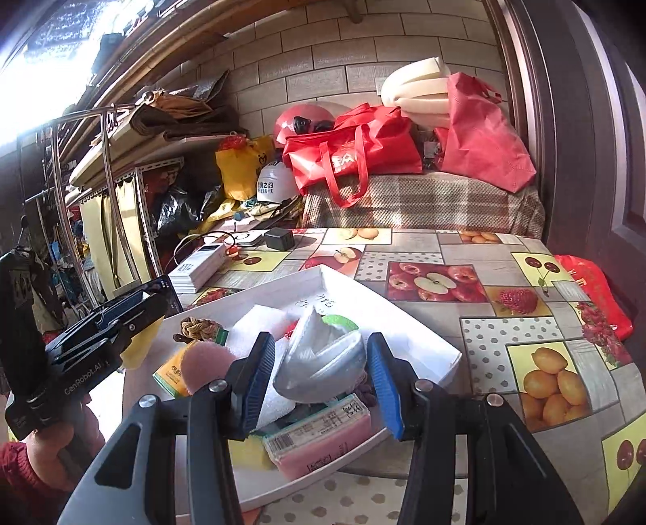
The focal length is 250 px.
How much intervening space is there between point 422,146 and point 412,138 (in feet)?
0.42

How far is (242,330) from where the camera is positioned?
286mm

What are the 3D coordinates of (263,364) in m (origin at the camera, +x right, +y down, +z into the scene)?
(-0.022, 0.036, 0.091)

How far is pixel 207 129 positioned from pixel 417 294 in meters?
0.96

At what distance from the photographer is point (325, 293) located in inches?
14.75

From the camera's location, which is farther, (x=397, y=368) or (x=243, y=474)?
(x=243, y=474)

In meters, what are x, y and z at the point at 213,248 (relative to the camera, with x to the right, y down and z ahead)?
(-0.234, -0.057, 0.514)

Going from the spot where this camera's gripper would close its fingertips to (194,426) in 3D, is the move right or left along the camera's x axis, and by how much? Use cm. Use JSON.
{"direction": "left", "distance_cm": 3.6}

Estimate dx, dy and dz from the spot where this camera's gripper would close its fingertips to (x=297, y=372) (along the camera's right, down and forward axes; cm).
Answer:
(-1.1, 0.5, -2.9)

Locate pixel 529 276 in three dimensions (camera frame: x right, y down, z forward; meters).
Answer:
(0.370, 0.005, 0.325)

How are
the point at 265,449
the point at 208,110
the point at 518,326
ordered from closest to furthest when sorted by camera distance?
the point at 265,449 → the point at 518,326 → the point at 208,110

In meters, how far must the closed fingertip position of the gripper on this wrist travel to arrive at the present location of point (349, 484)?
0.12

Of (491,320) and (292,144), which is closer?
(491,320)

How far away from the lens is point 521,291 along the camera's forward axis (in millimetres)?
300

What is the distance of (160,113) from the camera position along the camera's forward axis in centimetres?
60.1

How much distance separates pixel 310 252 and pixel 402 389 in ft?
1.54

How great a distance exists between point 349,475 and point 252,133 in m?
1.25

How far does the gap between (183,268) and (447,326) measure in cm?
45.9

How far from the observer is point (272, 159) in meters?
0.94

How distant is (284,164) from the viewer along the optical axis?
0.83m

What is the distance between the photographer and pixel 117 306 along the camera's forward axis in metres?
0.16

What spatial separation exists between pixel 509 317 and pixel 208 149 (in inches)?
48.40

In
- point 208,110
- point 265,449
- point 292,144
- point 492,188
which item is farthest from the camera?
point 208,110

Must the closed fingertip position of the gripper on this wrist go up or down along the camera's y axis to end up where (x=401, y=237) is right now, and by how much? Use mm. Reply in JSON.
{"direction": "up", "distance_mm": 118}

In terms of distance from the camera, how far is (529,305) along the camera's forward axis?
0.874 ft

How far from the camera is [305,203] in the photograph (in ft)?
2.51
